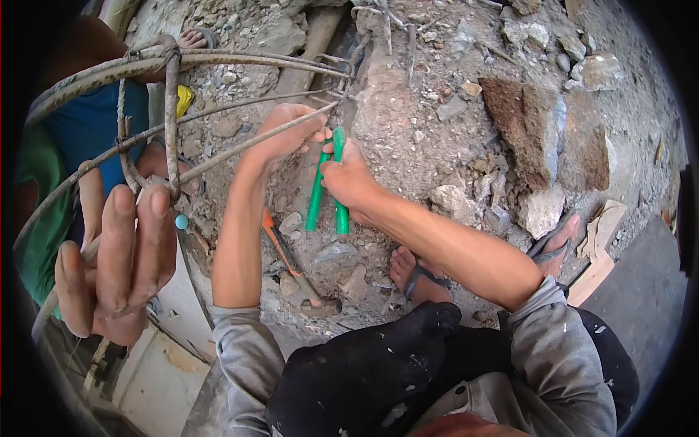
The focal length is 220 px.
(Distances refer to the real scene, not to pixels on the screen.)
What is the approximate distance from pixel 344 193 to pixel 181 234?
89.2cm

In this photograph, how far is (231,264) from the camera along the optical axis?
268 mm

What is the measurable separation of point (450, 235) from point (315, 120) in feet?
0.80

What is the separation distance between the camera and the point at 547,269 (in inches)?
12.44

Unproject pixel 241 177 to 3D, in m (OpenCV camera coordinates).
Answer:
(-0.143, -0.055, 0.255)

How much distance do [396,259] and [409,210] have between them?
205mm

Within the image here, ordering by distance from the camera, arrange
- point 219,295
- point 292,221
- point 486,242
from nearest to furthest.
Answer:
point 486,242, point 219,295, point 292,221

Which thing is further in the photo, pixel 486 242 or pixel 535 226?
pixel 535 226

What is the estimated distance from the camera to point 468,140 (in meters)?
0.30

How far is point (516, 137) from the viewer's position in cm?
23.1

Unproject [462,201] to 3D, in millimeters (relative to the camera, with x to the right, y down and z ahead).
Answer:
(172, -30, 327)

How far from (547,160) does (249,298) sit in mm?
468

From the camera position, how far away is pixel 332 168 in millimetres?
275

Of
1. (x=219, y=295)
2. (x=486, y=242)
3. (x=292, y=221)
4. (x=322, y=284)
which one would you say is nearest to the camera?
(x=486, y=242)

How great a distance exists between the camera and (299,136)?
0.935ft

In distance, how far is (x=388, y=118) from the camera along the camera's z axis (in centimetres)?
31.9

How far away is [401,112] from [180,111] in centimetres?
54.4

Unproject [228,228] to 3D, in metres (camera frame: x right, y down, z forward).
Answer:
(-0.167, 0.010, 0.261)

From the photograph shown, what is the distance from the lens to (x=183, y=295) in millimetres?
1161

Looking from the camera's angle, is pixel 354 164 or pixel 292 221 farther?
pixel 292 221

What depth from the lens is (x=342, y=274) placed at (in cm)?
50.5

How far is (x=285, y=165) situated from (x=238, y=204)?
294 millimetres
